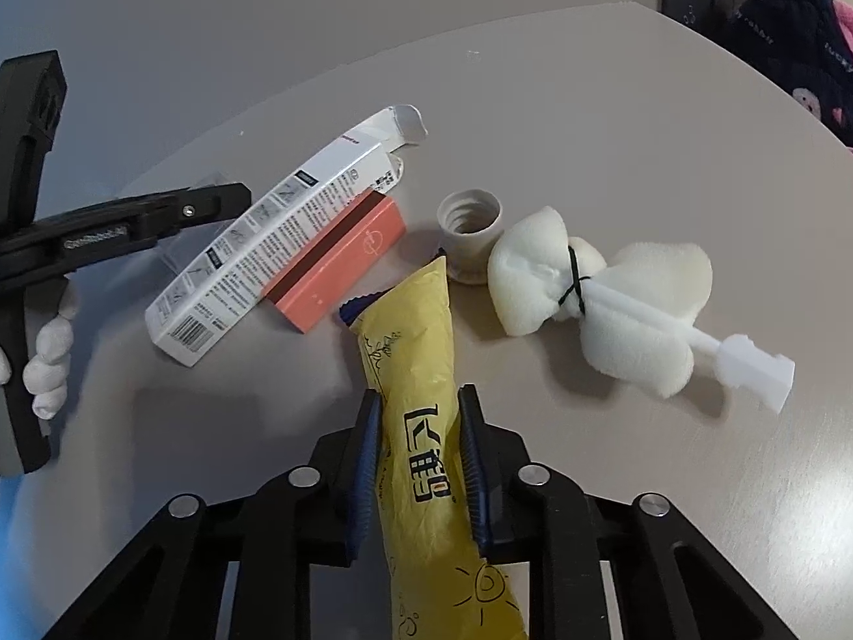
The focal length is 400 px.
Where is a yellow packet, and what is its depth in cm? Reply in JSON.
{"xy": [457, 626], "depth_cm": 7.1}
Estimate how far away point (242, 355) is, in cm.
16.6
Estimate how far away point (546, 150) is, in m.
0.19
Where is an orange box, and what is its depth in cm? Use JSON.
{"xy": [371, 226], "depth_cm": 16.1}
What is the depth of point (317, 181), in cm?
17.6
